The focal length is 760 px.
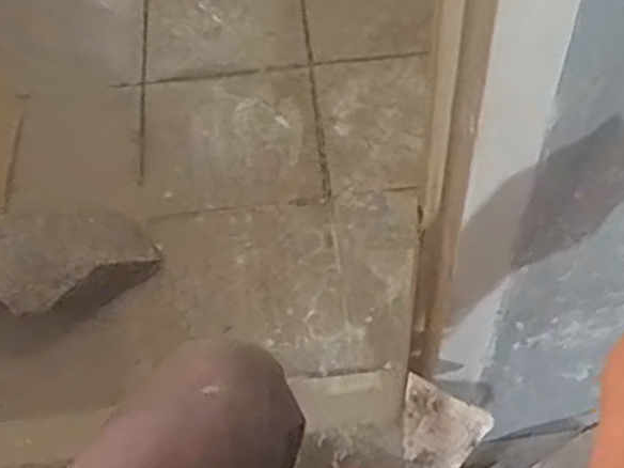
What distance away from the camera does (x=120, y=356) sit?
1.056 m

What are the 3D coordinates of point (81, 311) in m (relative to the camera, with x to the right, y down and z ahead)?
(-0.324, 0.109, 1.088)

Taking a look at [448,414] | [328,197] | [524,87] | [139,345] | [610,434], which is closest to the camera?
[610,434]

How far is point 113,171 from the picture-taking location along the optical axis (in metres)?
1.261

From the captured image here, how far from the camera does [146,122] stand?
1.313 metres

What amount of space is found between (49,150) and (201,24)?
373mm

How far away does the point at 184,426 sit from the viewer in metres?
0.686

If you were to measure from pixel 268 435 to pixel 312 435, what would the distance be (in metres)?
0.206

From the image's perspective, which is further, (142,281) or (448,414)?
(142,281)

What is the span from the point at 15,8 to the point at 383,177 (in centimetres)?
78.5

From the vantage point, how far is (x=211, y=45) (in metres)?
1.416

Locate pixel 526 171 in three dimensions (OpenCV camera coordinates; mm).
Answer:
(125, -37, 441)

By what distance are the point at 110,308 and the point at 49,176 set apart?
0.314m

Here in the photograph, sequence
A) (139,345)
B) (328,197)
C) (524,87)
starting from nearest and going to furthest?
(524,87), (139,345), (328,197)

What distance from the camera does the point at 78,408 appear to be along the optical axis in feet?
3.347

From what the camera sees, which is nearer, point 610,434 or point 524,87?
point 610,434

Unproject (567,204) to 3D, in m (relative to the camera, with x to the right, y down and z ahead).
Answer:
(0.163, -0.019, 0.478)

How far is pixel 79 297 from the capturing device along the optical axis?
1090mm

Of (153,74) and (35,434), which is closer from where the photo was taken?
(35,434)

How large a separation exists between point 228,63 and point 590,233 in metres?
0.970

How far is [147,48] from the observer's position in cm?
141.1

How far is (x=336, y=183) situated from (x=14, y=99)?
20.56 inches

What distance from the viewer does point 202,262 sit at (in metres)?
1.133
